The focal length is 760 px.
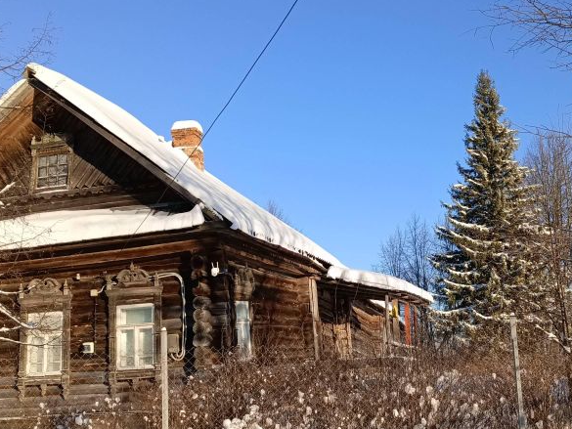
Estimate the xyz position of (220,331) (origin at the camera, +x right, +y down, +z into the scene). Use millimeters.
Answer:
(-1136, 2067, 13359)

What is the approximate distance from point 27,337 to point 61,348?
0.64 metres

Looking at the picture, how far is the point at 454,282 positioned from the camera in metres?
27.8

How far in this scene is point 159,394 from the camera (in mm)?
9259

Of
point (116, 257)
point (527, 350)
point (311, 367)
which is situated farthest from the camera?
point (116, 257)

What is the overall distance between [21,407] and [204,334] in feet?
13.8

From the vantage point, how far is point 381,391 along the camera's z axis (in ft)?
25.4

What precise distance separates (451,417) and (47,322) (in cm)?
995

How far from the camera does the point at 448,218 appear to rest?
28.8 meters

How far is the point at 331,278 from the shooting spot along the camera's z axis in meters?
18.6

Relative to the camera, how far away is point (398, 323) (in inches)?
988

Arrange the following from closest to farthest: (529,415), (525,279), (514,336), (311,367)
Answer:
(514,336) → (529,415) → (311,367) → (525,279)

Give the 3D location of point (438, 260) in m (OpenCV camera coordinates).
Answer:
(5.80, 1.75, 28.36)

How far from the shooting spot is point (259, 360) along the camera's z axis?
371 inches

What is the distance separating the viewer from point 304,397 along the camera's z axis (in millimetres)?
8024

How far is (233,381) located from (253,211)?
874 centimetres

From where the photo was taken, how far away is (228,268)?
1397cm

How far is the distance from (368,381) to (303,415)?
0.78 m

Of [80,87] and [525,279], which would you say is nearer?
[80,87]

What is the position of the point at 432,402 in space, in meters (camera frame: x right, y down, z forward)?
(1.45, 1.86, 7.33)

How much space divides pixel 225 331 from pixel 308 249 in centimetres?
420

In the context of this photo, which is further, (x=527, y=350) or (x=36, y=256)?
(x=36, y=256)

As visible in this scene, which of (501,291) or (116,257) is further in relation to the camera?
(501,291)
